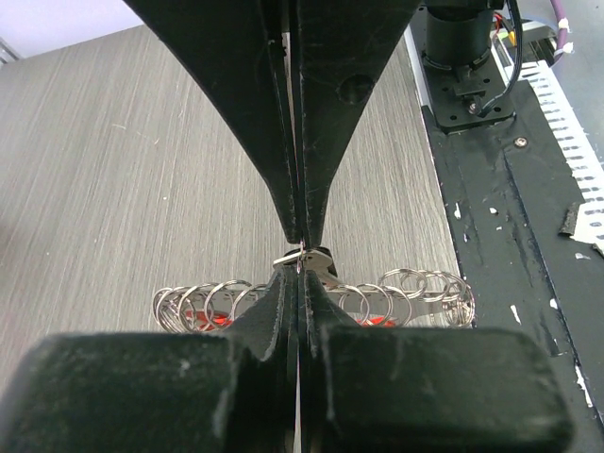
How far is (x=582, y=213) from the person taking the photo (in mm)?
290

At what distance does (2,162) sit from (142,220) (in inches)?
11.89

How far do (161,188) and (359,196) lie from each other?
229 mm

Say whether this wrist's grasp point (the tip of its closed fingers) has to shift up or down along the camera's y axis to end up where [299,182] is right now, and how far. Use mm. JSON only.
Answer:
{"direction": "up", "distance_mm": 32}

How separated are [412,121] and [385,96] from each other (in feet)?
0.16

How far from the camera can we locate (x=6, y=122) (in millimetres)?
587

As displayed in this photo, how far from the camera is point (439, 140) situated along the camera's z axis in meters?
0.36

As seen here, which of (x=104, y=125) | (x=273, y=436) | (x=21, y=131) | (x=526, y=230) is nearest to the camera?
(x=273, y=436)

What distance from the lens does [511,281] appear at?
0.28 meters

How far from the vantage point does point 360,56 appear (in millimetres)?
74

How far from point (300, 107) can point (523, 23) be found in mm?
451

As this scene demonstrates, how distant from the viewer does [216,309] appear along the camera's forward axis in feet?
0.52

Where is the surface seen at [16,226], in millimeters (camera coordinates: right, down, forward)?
(-361, -2, 461)

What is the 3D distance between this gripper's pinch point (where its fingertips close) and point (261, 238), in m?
0.21

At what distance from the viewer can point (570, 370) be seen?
9.69 inches

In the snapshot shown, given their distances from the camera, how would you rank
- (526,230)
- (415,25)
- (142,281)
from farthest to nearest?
(415,25), (142,281), (526,230)

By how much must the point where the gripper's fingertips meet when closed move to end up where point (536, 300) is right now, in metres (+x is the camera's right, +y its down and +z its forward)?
(0.176, 0.035, 0.122)

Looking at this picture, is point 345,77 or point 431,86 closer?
point 345,77

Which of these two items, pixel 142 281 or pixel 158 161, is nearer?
pixel 142 281

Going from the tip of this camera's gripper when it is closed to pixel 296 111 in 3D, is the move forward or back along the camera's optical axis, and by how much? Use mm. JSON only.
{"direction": "back", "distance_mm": 58}

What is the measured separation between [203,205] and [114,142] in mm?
193

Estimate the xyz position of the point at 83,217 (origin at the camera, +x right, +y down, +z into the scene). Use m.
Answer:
(-0.261, -0.013, 0.438)

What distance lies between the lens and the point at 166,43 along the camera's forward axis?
6.8cm

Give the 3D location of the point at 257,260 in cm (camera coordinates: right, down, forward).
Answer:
(-4.3, 3.1, 34.9)

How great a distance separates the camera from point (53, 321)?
0.38 m

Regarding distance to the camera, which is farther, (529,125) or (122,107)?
(122,107)
